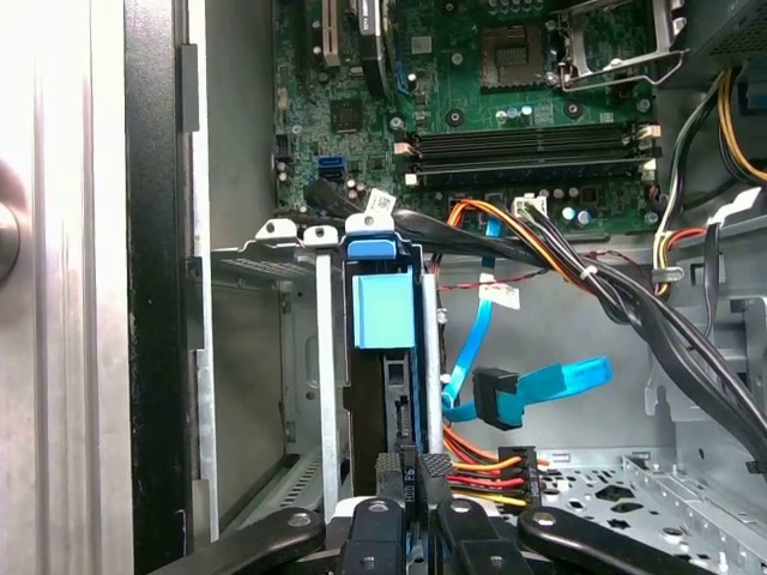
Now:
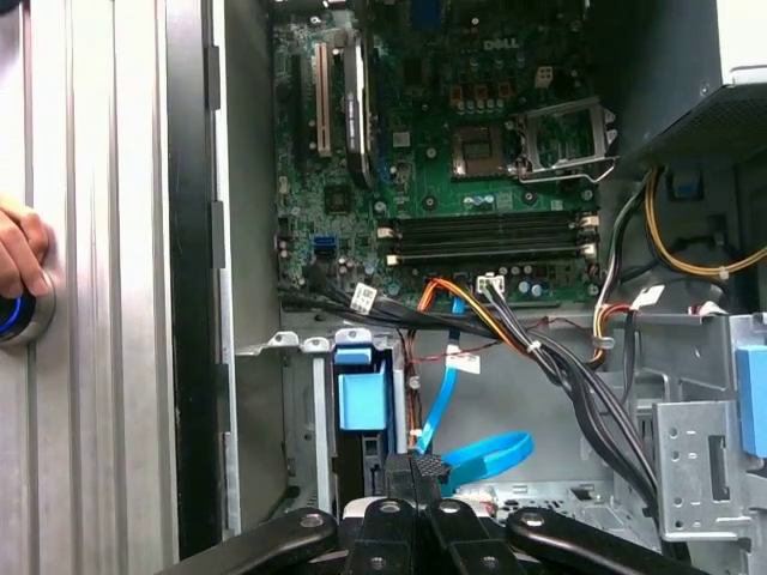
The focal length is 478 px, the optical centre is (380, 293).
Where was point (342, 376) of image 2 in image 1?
[357, 278]
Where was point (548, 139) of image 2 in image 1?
[596, 41]
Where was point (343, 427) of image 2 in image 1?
[358, 345]
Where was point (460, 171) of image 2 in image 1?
[492, 80]
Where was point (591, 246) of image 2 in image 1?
[652, 160]
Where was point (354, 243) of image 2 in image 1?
[365, 166]
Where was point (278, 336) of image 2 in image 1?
[270, 224]
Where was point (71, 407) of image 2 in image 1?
[37, 364]
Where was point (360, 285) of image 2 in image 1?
[374, 193]
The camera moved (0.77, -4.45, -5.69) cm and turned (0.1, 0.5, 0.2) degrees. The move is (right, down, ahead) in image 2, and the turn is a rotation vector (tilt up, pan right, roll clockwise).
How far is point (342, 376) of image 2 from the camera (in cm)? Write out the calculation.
Same point in image 1: (357, 278)
Lens distortion: small
Corrected for the turn = (357, 278) rotated by (-0.1, -0.5, -0.2) degrees = (353, 279)
Shift in y = 279 - 376 = -97 px
Pixels from centre = 279 - 293 = -14 px
Depth = (focal length · move down - pixels from centre · move ahead) / shift = (478 · (-4.45) - (-14) · (-5.69)) / (-97) = (-2127.1 - 79.66) / (-97) = -2206.76 / (-97) = 22.8 cm
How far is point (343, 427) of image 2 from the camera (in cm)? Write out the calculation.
Same point in image 1: (358, 345)
Lens distortion: small
Corrected for the turn = (358, 345) rotated by (-0.1, -0.5, -0.2) degrees = (354, 346)
Shift in y = 346 - 427 = -81 px
Pixels from centre = 346 - 293 = 53 px
Depth = (focal length · move down - pixels from centre · move ahead) / shift = (478 · (-4.45) - 53 · (-5.69)) / (-81) = (-2127.1 - (-301.57)) / (-81) = -1825.53 / (-81) = 22.5 cm
